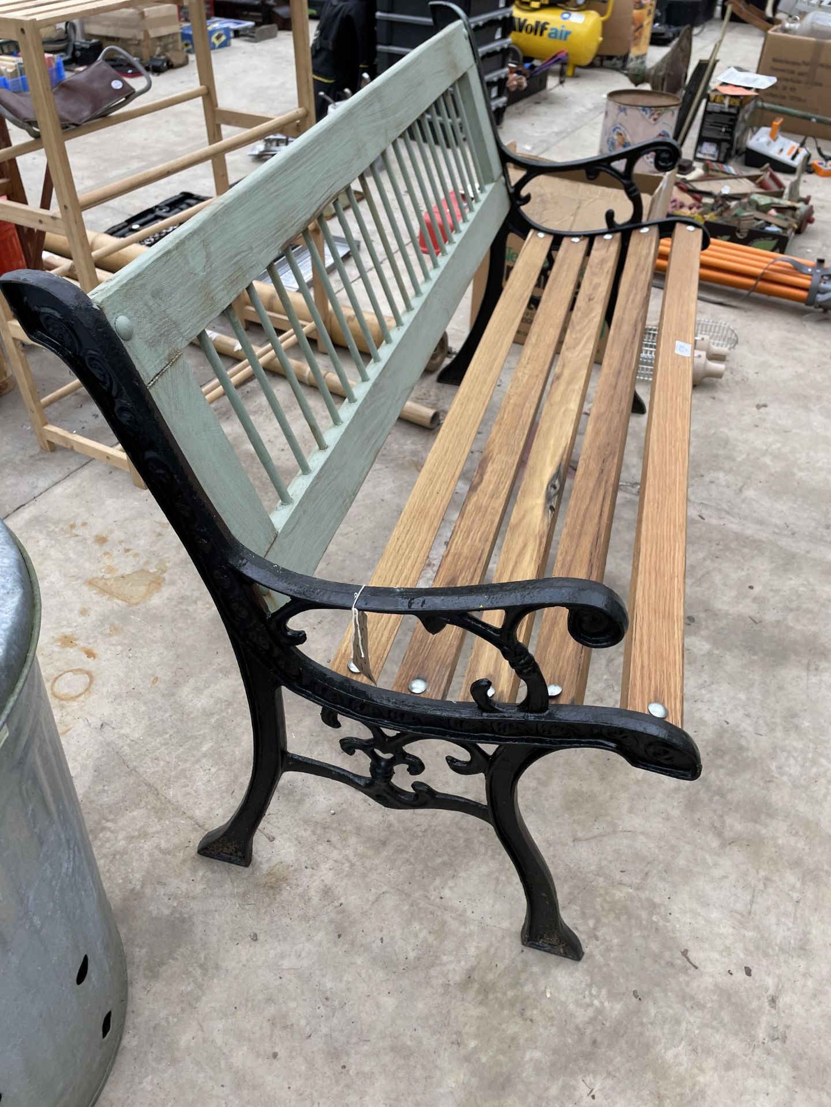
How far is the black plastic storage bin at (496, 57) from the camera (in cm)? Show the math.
Opposite edges: (508, 38), (485, 77)
Real size ~ 31.1 cm
Apparent size = sqrt((508 - 485)**2 + (77 - 38)**2) = 45 px
Focal length ~ 830 px
Depth = focal length * real size / apparent size = 830 * 31.1 / 45 = 573.6 cm
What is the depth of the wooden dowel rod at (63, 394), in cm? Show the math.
Opposite edges: (41, 404), (80, 382)
Real size ~ 15.2 cm
Apparent size = sqrt((80 - 41)**2 + (404 - 382)**2) = 45 px
Depth = focal length * real size / apparent size = 830 * 15.2 / 45 = 280.4 cm
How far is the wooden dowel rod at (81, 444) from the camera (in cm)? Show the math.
Opposite edges: (43, 433), (129, 460)
Real size ~ 28.8 cm
Apparent size = sqrt((129 - 43)**2 + (460 - 433)**2) = 90 px
Depth = focal length * real size / apparent size = 830 * 28.8 / 90 = 265.6 cm
